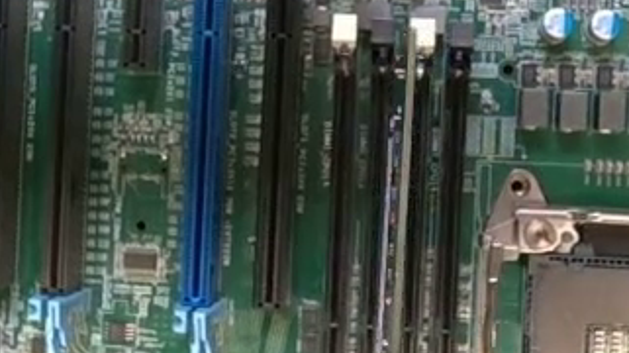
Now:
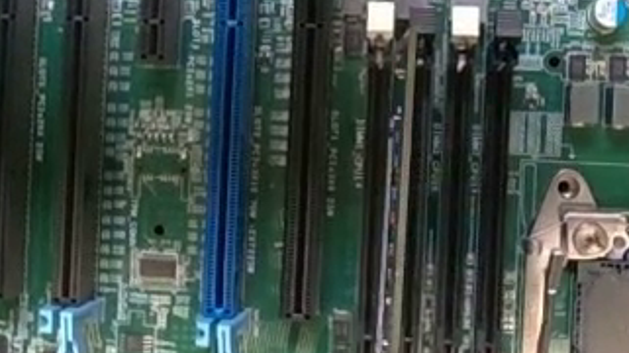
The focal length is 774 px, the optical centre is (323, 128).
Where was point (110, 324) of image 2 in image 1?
[95, 313]
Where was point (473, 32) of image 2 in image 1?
[430, 42]
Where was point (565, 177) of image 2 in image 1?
[517, 176]
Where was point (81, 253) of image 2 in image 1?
[68, 247]
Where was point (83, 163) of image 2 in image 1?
[70, 163]
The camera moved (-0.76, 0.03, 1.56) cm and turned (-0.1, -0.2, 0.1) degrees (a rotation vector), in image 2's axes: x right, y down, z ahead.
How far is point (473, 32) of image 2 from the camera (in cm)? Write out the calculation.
In image 1: (430, 42)
Lens distortion: small
Corrected for the turn = (430, 42) rotated by (0.1, 0.2, -0.1) degrees = (433, 40)
Disparity in x = 433 - 473 = -40 px
Pixels from centre = 433 - 323 = 110 px
Depth = (focal length × move right - pixels from centre × move ahead) / disparity = (774 × (-0.76) - 110 × 1.56) / (-40) = (-588.24 - 171.6) / (-40) = -759.84 / (-40) = 19.0 cm
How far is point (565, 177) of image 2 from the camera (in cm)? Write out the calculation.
In image 1: (517, 176)
Lens distortion: small
Corrected for the turn = (517, 176) rotated by (0.1, 0.2, -0.1) degrees = (520, 174)
Disparity in x = 520 - 565 = -45 px
Pixels from centre = 520 - 323 = 197 px
Depth = (focal length × move right - pixels from centre × move ahead) / disparity = (774 × (-0.76) - 197 × 1.56) / (-45) = (-588.24 - 307.32) / (-45) = -895.56 / (-45) = 19.9 cm
